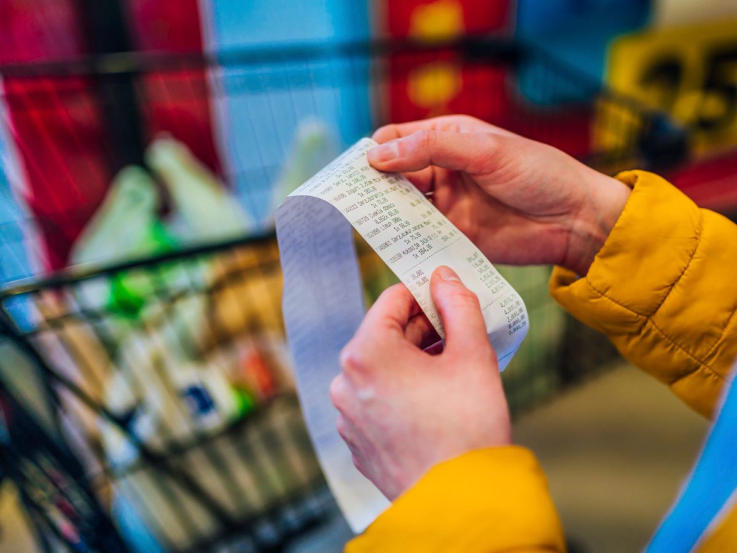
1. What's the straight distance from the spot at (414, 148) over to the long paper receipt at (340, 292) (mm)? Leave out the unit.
112
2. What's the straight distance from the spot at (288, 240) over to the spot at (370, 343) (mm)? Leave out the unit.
108
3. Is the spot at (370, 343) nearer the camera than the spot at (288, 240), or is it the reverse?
spot at (370, 343)
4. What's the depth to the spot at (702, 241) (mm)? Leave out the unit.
418
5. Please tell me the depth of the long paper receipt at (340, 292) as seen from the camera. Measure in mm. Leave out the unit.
446
